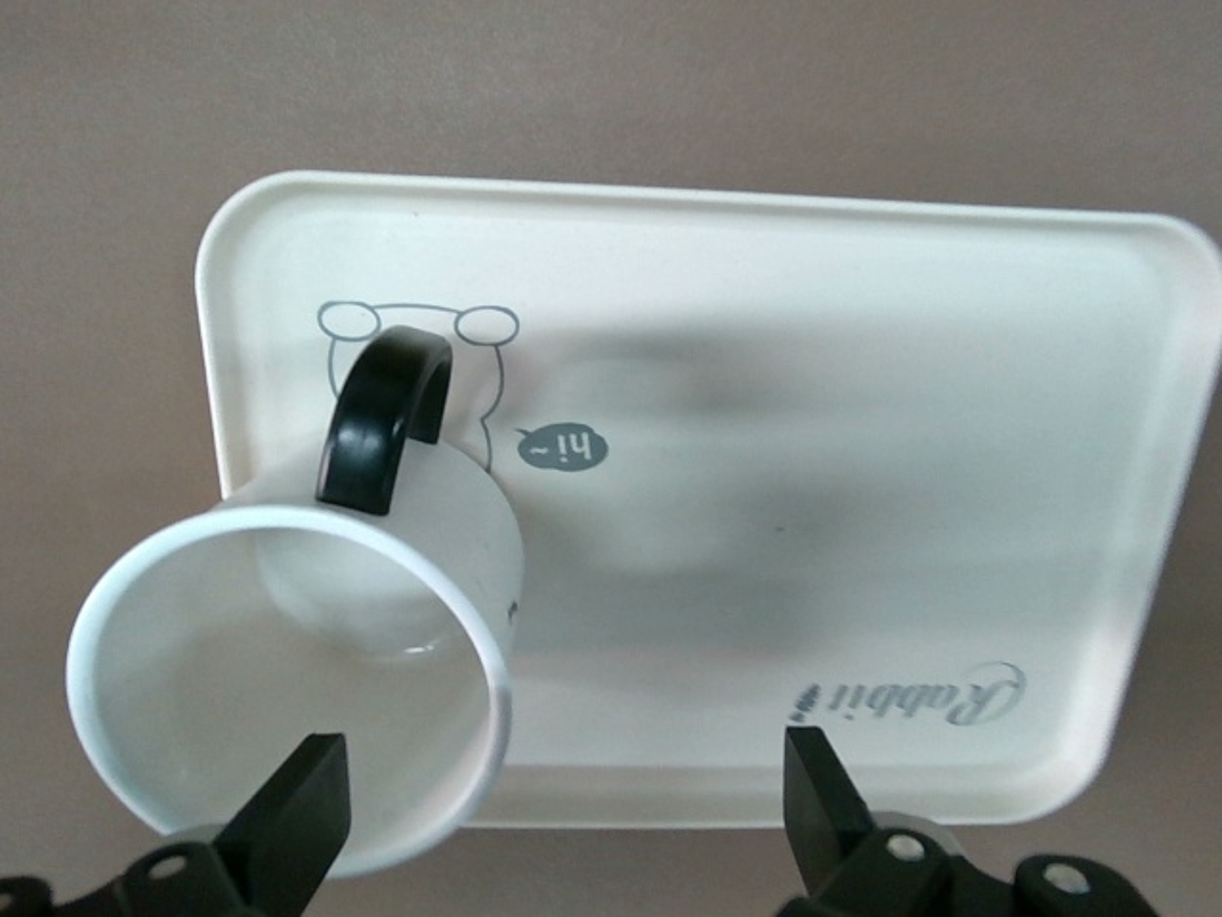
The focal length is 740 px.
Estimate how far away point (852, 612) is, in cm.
25.7
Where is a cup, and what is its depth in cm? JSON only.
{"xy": [337, 600], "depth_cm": 24.6}
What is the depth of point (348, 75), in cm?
20.3
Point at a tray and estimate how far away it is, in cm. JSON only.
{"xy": [842, 463], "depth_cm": 24.0}
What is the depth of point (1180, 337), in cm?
23.2
